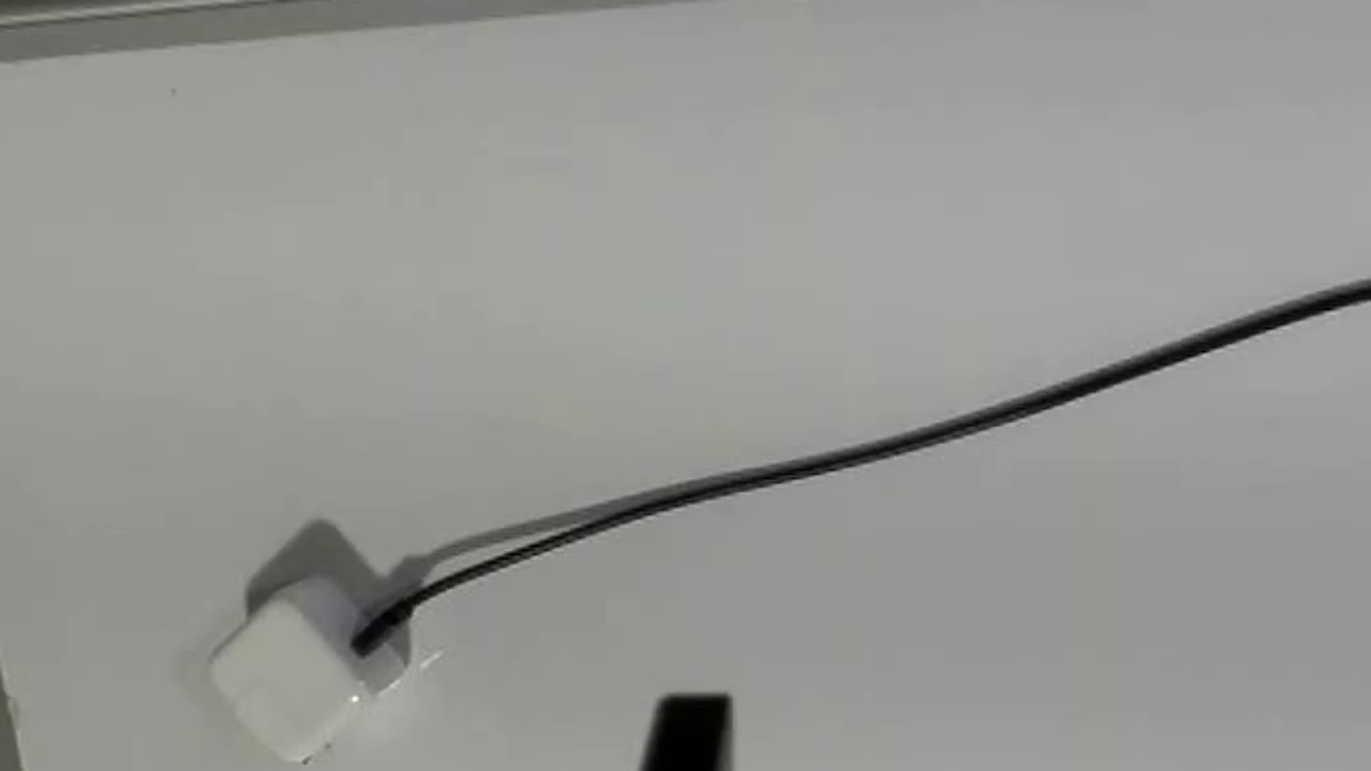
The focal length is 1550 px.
Q1. What's the distance to the white adapter block from the camera position? I need it in cm. Roughly is fine.
A1. 48 centimeters

Q2. Can I get the width of the white adapter block? I need it in cm. Roughly is fine.
A2. 5 centimeters

